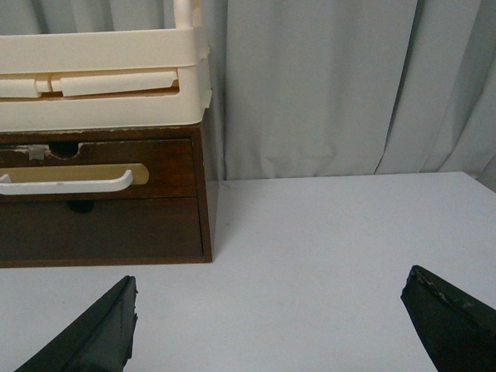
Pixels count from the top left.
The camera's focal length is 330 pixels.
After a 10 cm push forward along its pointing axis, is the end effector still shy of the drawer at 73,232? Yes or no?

Yes

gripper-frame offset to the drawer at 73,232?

Move the gripper 23.3 cm left, 20.3 cm down and 31.2 cm forward.

